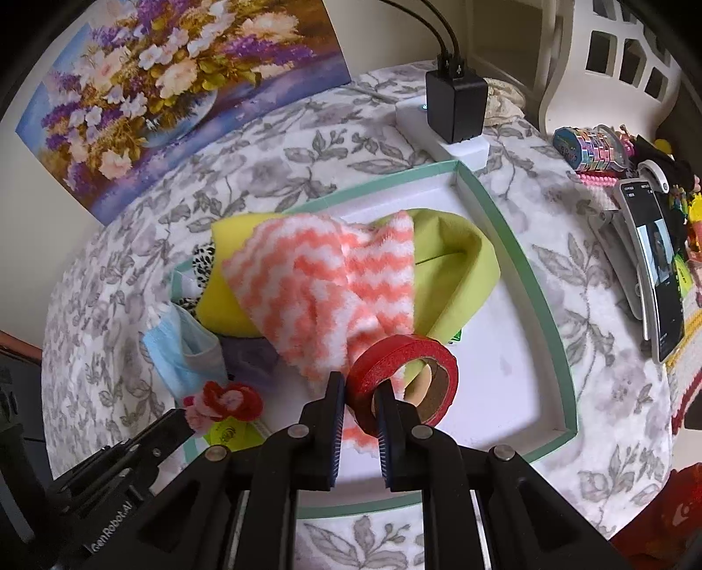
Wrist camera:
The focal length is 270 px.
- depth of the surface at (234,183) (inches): 11.4
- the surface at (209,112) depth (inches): 11.8
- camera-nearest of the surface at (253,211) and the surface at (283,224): surface at (283,224)
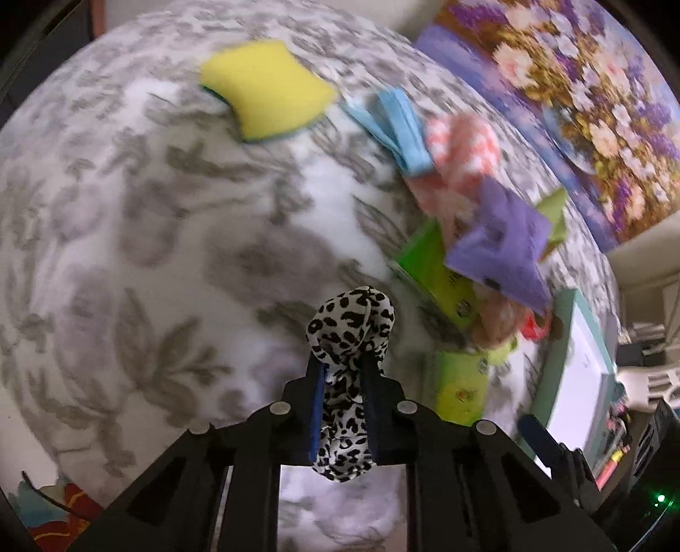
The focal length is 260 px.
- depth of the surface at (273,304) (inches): 5.6
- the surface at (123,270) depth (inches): 4.6
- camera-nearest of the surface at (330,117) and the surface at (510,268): surface at (510,268)
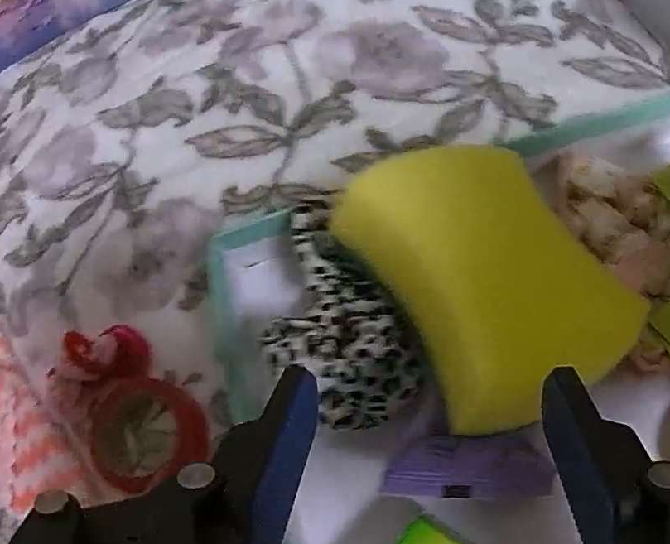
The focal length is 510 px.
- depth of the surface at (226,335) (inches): 7.7
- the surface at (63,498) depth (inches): 3.0
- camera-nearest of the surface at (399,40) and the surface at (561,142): surface at (561,142)
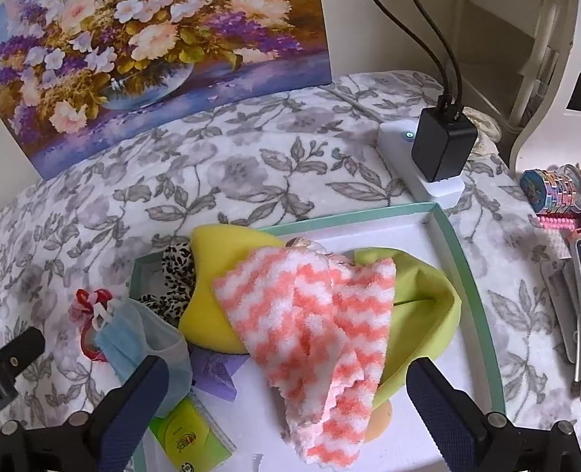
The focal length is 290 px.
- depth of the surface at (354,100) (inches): 15.1
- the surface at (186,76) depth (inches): 14.6
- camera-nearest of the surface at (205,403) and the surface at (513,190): surface at (205,403)
